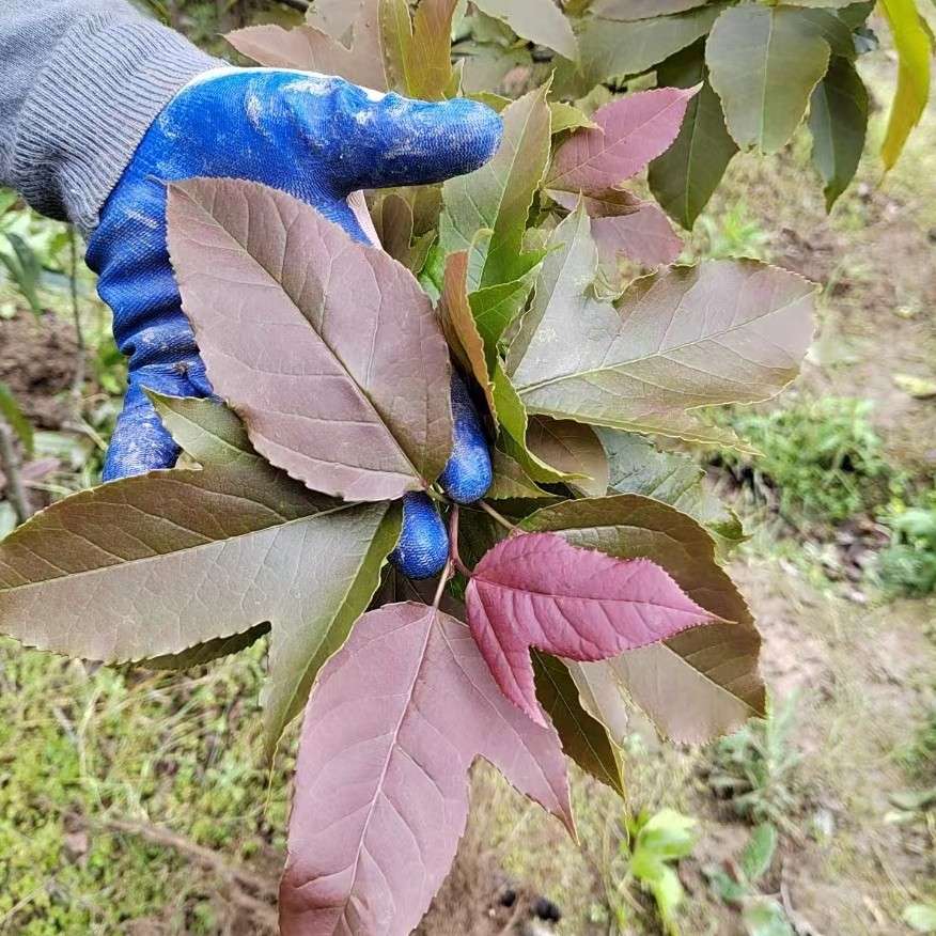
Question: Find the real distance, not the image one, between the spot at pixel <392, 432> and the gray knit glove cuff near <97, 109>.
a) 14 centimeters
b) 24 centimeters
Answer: b

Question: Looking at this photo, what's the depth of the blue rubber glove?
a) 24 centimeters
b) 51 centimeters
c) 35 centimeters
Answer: b

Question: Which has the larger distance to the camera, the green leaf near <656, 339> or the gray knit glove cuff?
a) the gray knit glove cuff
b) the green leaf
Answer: a

